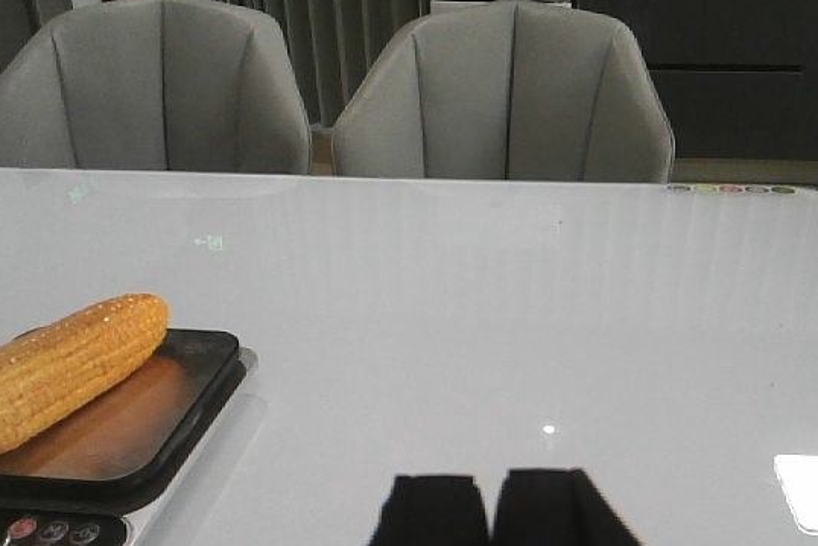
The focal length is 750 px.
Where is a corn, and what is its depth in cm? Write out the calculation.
Pixel: (49, 371)
Edge pixels: (46, 327), (90, 399)
Size in the image = sqrt((90 - 46)**2 + (399 - 327)**2) = 84 px
Physical size ~ 4.2 cm
Distance from the camera = focal length * physical size / size in the image = 750 * 4.2 / 84 = 37.5 cm
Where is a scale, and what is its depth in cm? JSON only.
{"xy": [79, 493], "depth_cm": 34.1}
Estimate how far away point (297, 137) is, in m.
1.053
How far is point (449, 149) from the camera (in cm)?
113.3
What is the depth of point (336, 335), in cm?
53.8
